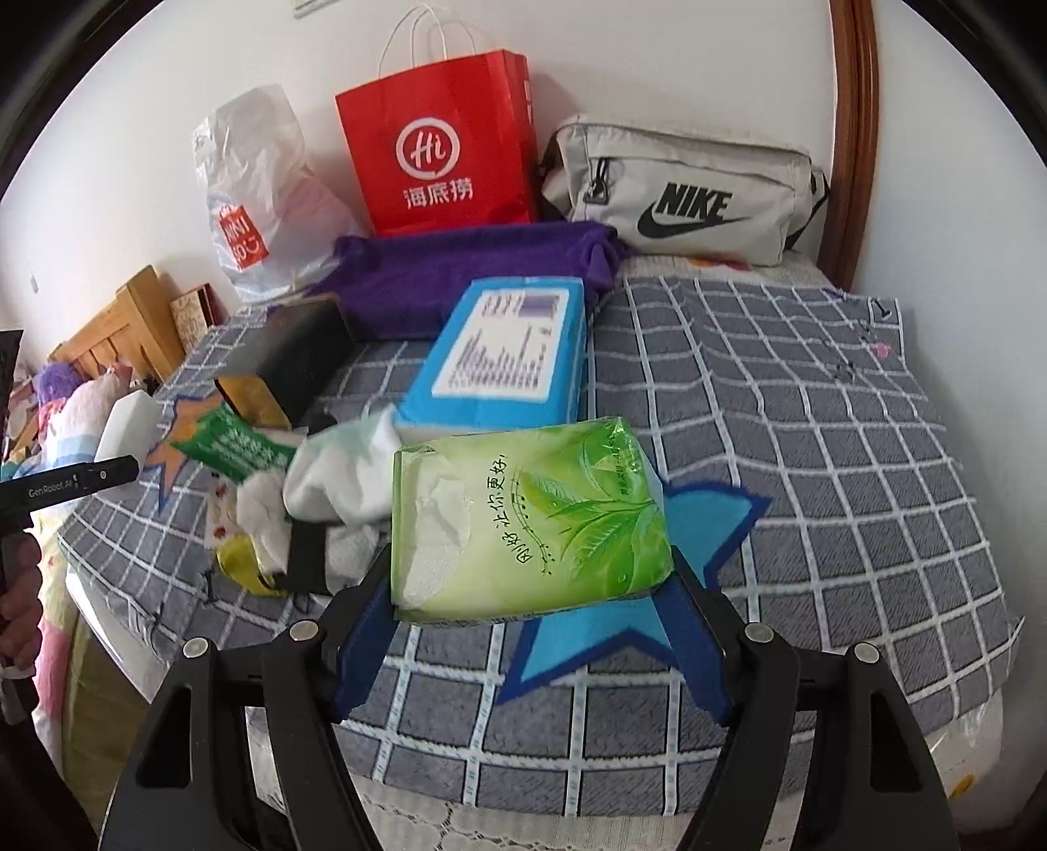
- Would someone be mistaken to describe the Nike pouch as smaller than the green tissue pack at <536, 521>? Format: JSON
- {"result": "yes"}
- If I tell someone to run a cable straight from the camera to one object, which needs more cable, the blue tissue pack at <503, 364> or the Nike pouch? Format: JSON
- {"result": "the Nike pouch"}
- Suppose a drawer is sized exactly for the green tissue pack at <536, 521>. Could the Nike pouch go in it? Format: JSON
- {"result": "no"}
- If I'm facing the camera, should I look to my left or right of the Nike pouch to find the blue tissue pack at <503, 364>? Format: JSON
- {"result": "right"}
- Does nudging the Nike pouch on its left side, as the camera sees it, move it farther or closer, relative to the blue tissue pack at <503, 364>? Format: JSON
- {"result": "farther"}
- Someone ordered these by distance from the lens, farthest first: the green tissue pack at <536, 521>, then the blue tissue pack at <503, 364>. Is that correct or wrong? Format: JSON
- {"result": "wrong"}
